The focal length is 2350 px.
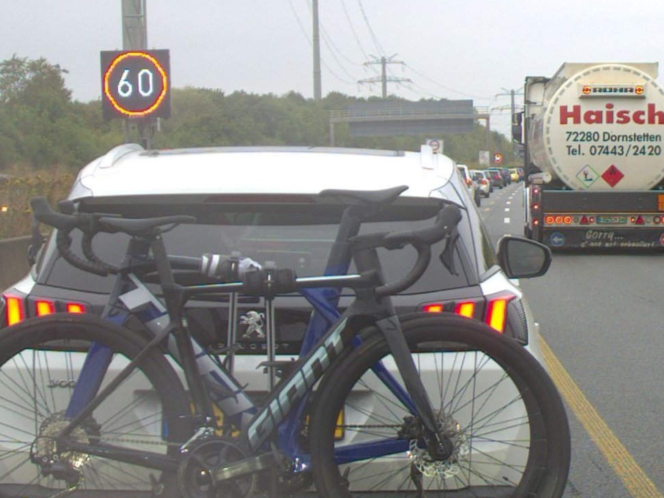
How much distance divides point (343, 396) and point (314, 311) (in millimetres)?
274

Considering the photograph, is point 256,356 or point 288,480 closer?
point 288,480

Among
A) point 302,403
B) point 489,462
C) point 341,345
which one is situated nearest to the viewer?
point 302,403

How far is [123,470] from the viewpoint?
6146 millimetres

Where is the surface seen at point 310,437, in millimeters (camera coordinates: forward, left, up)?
(6321, 58, -504)

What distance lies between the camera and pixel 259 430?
20.7 feet

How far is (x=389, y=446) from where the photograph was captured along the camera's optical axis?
6618mm

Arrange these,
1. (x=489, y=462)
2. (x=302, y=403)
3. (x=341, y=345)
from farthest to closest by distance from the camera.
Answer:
(x=489, y=462) > (x=341, y=345) > (x=302, y=403)

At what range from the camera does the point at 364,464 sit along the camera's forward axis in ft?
20.8

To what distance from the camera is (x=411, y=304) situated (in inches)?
240

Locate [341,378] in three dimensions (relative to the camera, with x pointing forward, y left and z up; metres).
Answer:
(6.03, -0.03, -0.33)

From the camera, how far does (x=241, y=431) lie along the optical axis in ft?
21.4

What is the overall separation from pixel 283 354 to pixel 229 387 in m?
0.20

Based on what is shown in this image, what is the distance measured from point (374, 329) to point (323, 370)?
18 centimetres

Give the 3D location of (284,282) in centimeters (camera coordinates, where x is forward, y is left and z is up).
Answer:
(704, 14, -10)

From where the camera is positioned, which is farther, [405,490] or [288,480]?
[405,490]

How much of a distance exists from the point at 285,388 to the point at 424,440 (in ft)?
1.41

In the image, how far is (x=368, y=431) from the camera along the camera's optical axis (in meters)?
6.45

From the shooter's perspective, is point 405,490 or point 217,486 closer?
point 217,486

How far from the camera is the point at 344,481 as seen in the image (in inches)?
241

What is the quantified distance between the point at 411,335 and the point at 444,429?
0.98ft

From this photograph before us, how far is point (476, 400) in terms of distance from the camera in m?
6.74

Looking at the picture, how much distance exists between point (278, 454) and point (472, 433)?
60cm
